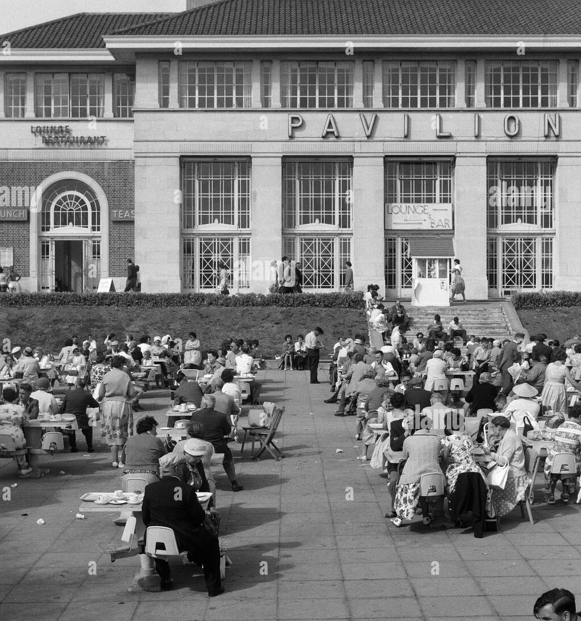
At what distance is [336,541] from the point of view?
478 inches

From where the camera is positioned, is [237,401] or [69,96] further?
[69,96]

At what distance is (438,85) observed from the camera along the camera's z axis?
147ft

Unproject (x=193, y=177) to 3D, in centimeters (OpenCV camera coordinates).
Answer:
(-425, -583, 4522)

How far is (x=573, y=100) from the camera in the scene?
44904 mm

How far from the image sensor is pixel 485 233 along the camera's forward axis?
4472 centimetres

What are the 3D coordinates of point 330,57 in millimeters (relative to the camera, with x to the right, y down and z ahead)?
(1731, -10930, 44775)

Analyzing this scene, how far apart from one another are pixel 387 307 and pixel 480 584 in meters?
30.7

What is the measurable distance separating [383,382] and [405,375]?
538cm

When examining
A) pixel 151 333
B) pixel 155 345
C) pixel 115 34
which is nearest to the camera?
pixel 155 345

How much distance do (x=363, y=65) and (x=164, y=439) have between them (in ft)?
104

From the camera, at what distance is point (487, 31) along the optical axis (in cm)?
4446

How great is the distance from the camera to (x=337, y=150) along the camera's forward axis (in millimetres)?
44424

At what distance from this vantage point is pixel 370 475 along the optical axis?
16.1m

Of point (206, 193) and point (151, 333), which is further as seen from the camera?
point (206, 193)

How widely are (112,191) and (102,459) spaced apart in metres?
30.8

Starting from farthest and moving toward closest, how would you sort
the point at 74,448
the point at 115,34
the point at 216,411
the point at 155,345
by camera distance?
the point at 115,34 → the point at 155,345 → the point at 74,448 → the point at 216,411

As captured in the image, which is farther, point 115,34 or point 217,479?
point 115,34

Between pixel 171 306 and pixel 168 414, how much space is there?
21.8 m

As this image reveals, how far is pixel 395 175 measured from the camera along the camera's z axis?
1784 inches

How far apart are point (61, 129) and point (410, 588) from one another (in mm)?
40144

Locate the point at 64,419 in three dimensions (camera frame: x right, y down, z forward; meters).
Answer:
(-3.72, 1.80, 17.03)

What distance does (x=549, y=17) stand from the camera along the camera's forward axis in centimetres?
4643
